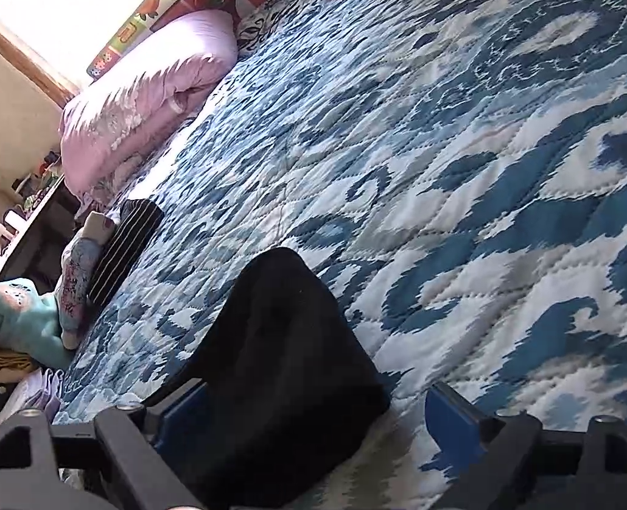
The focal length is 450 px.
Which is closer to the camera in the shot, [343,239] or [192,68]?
[343,239]

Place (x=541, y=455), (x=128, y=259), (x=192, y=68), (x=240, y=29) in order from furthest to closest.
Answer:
(x=240, y=29), (x=192, y=68), (x=128, y=259), (x=541, y=455)

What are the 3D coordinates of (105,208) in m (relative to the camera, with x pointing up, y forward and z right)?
(0.157, 1.361, -0.674)

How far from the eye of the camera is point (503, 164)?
0.691 ft

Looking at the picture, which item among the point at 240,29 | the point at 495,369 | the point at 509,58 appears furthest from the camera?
the point at 240,29

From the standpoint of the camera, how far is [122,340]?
43.5 centimetres

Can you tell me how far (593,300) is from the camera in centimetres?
13.4

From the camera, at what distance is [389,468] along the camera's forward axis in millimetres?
151

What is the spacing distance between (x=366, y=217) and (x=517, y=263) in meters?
0.112

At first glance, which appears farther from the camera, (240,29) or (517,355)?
(240,29)

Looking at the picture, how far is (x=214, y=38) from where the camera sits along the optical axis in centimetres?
120.8

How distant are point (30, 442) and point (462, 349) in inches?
5.73

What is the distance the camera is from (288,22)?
45.62 inches

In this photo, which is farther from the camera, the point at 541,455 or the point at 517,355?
the point at 517,355

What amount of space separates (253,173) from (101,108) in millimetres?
953

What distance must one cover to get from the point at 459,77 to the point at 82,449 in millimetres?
314

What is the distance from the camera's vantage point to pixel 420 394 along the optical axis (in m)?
0.163

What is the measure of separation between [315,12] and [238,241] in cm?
81.6

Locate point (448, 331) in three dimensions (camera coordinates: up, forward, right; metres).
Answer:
(-0.030, 0.173, 0.054)

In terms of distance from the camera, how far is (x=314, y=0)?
1.128 metres

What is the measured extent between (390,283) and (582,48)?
0.616 feet

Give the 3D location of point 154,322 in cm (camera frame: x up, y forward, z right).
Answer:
(-6.1, 39.7, -14.7)

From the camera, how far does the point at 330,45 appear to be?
60.2 cm
